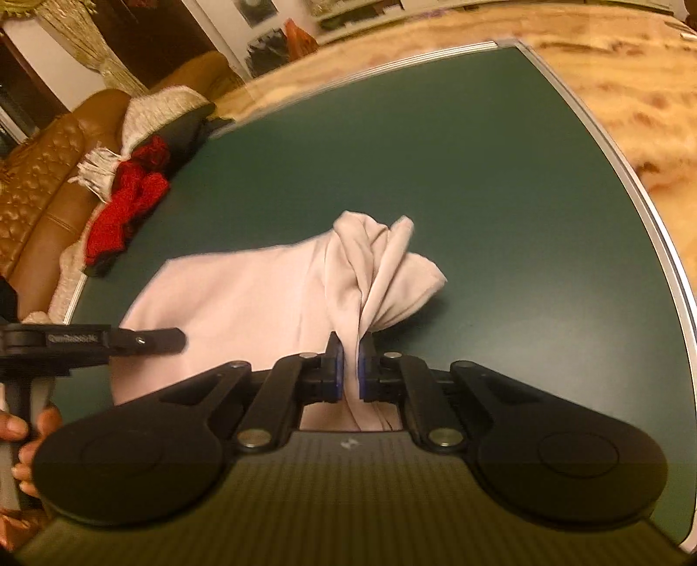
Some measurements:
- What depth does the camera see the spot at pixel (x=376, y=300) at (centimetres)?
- 13.2cm, roughly.
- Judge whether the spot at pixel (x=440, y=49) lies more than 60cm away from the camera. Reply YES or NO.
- NO
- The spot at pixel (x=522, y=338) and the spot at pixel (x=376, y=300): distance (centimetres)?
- About 7.9cm, straight-line.
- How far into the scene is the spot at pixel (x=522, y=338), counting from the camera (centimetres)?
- That's 14.5cm.
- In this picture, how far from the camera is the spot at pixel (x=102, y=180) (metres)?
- 1.010m.
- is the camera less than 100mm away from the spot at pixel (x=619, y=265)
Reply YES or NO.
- NO
